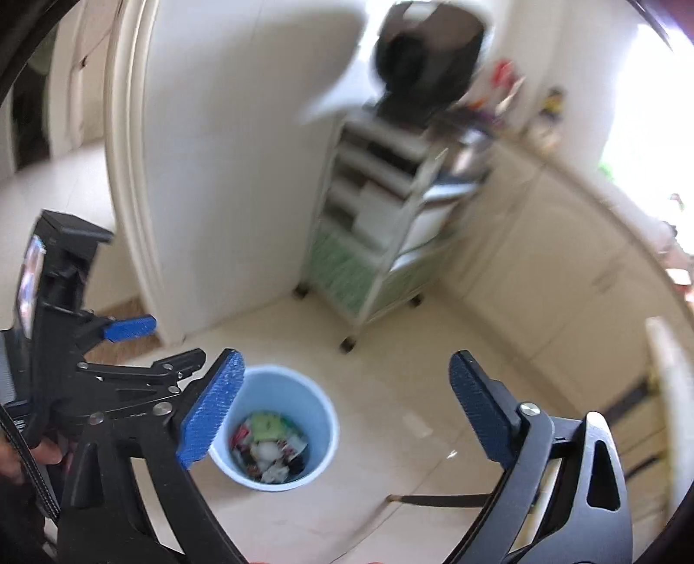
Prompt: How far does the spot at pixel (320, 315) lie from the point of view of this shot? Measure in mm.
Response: 1062

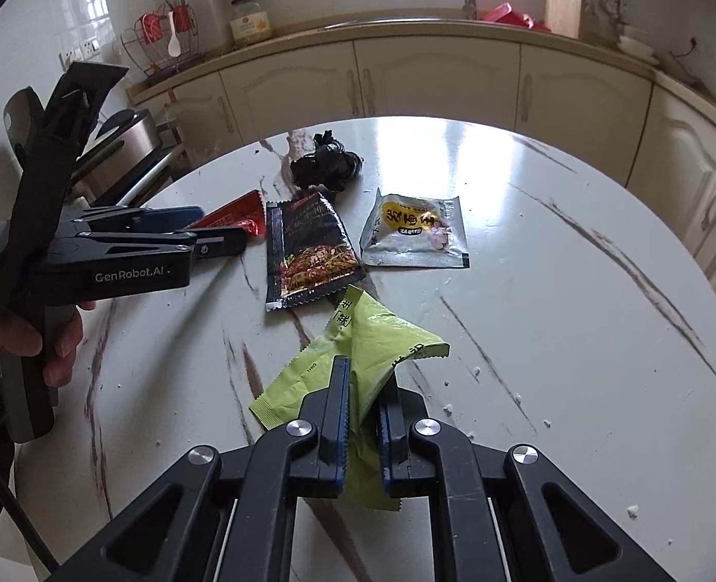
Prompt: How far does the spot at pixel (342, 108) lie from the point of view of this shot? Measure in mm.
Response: 792

